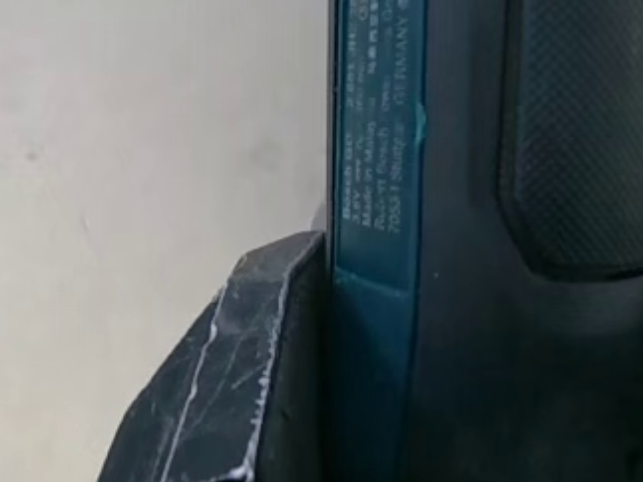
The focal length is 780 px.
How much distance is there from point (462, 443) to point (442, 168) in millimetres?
26

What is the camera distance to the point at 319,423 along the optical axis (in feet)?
0.272

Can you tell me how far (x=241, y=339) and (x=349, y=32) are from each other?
0.102ft

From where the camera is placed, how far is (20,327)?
125 millimetres

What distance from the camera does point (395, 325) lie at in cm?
7.5

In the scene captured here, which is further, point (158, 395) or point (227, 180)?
point (227, 180)

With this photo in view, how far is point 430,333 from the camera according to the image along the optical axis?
0.073 metres

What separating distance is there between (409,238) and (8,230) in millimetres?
72

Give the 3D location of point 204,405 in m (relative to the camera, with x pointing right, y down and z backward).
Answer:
(-0.009, 0.013, -0.067)

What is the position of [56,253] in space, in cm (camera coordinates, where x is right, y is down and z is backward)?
(-3.8, 0.2, -12.1)

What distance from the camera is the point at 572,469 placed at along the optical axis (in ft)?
0.245

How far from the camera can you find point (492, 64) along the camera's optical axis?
0.067 m

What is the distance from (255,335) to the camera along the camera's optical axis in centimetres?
7.2

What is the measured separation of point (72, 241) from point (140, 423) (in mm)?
58

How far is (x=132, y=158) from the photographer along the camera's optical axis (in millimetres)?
115

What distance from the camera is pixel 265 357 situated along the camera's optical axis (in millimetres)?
69

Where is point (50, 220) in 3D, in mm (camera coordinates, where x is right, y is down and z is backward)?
(-38, -3, -120)

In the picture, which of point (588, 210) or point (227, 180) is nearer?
point (588, 210)

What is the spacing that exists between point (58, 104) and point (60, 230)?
18 millimetres

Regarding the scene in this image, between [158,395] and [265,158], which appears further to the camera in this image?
[265,158]

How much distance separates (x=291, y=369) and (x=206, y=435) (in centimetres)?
1.1
